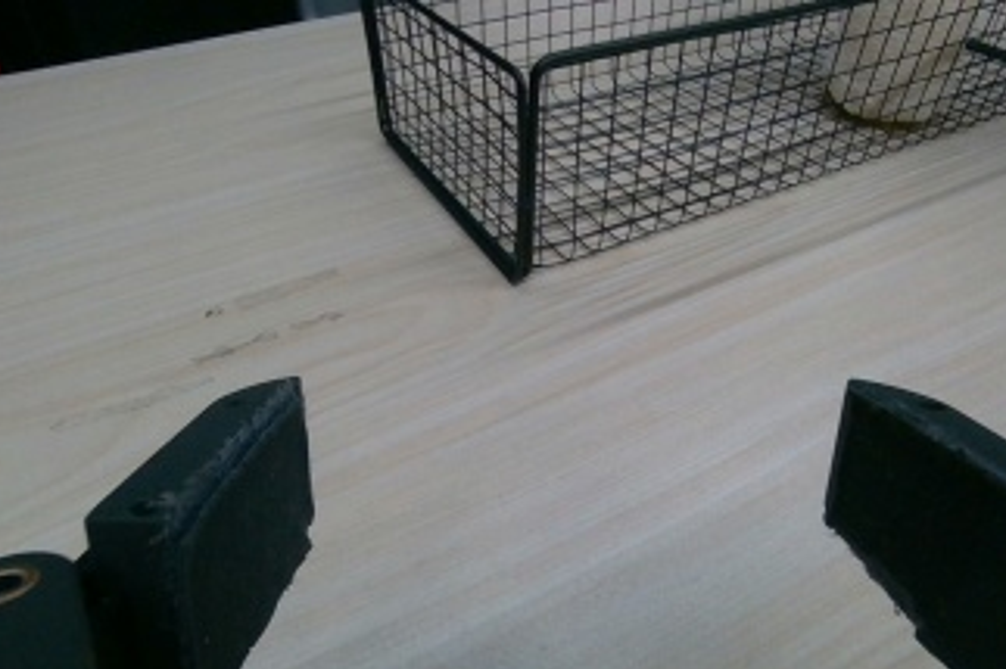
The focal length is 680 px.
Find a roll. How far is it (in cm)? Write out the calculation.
Location: (898, 60)
Edges: (842, 35), (948, 71)
Apparent size = √((948 - 842)² + (71 - 35)²) = 112 px
Real size ≈ 5.4 cm
Distance = focal length × real size / apparent size = 680 × 5.4 / 112 = 32.8 cm
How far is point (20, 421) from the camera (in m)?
0.22
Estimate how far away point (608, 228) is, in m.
0.28
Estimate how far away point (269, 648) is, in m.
0.17
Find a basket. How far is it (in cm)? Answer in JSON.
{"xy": [630, 141], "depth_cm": 34.0}
